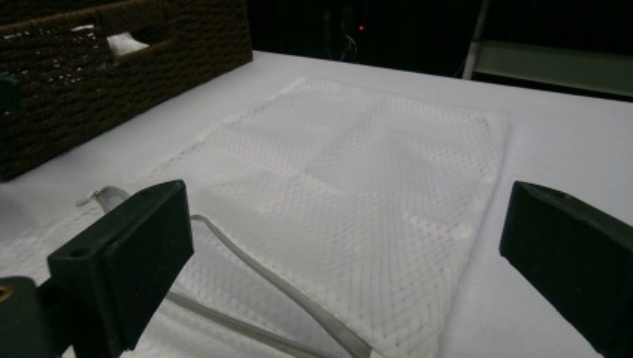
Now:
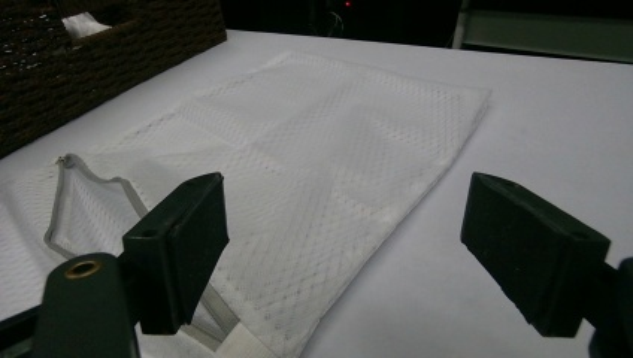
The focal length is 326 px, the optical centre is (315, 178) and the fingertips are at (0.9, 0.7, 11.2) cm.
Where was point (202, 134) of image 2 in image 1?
[242, 162]
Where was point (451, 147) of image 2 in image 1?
[493, 165]
